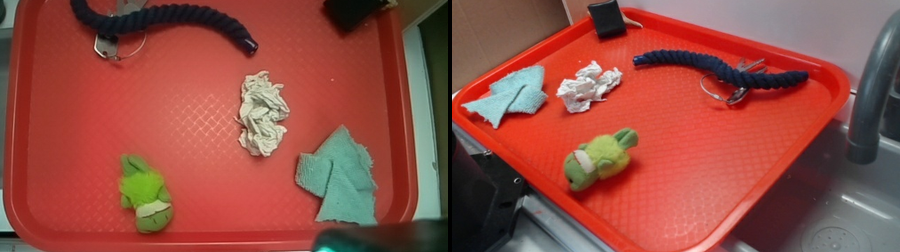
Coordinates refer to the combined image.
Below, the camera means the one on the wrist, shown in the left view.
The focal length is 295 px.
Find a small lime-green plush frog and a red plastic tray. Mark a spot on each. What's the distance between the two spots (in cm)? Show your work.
Small lime-green plush frog: at (146, 194), depth ≈ 25.5 cm
Red plastic tray: at (202, 239), depth ≈ 27.3 cm
Gap in the image plane ≈ 6.6 cm
Depth gap = 27.3 - 25.5 = 1.8 cm
Distance = √(gap in the image plane² + depth gap²) = √(6.6² + 1.8²) = 6.8 cm
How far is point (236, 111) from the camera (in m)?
0.294
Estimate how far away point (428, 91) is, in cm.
30.9
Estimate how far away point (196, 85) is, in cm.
29.6
